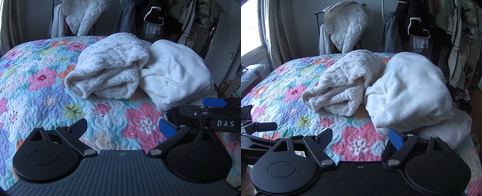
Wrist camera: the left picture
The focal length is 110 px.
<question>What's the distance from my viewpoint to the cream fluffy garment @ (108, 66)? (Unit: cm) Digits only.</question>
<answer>35.6</answer>
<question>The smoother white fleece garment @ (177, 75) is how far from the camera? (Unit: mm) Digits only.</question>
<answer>306</answer>
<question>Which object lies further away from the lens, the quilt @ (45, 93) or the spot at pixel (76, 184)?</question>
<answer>quilt @ (45, 93)</answer>
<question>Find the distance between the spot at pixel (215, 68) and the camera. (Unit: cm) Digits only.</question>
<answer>218.0</answer>
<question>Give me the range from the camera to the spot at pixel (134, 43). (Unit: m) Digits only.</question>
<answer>0.366</answer>
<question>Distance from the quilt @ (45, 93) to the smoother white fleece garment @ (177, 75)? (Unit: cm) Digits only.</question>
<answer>46.2</answer>
